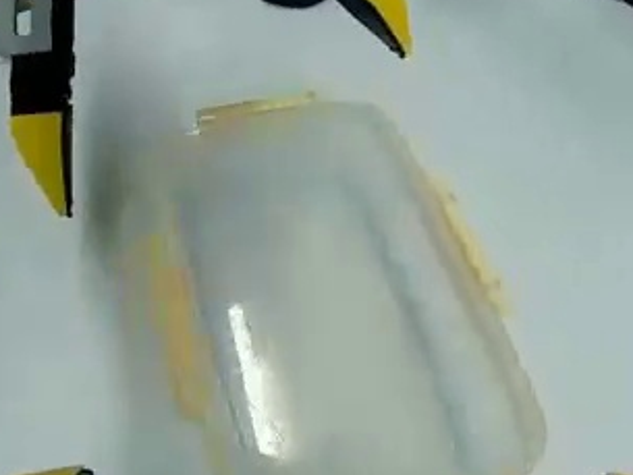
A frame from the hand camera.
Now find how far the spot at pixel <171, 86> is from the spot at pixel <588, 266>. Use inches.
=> 12.4 inches
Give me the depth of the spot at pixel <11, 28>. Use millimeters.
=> 111 millimeters
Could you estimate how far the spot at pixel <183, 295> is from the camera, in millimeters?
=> 212 millimeters
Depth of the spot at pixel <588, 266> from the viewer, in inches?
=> 9.8 inches
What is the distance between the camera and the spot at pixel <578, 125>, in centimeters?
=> 33.0 centimeters
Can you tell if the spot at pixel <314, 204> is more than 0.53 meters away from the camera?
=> No
